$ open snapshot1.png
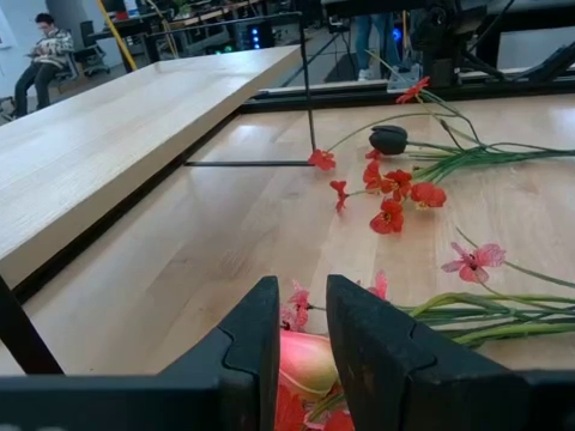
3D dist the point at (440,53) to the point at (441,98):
70 millimetres.
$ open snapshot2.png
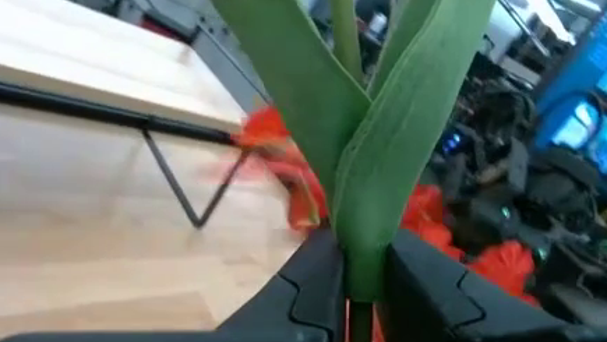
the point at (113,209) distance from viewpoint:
494 millimetres.
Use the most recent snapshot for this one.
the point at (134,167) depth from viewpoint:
582 millimetres.
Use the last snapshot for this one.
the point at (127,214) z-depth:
502 millimetres.
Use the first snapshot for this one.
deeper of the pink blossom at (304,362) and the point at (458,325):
The point at (458,325).
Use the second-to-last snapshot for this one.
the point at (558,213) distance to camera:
353 millimetres.
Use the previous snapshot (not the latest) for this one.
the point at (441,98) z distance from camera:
653 millimetres.
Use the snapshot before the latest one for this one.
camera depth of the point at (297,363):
191 millimetres.
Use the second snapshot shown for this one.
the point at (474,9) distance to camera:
91 millimetres.
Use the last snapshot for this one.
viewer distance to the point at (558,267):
1069 millimetres.
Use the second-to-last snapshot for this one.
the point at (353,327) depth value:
80 millimetres.
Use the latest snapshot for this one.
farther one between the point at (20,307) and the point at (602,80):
The point at (602,80).
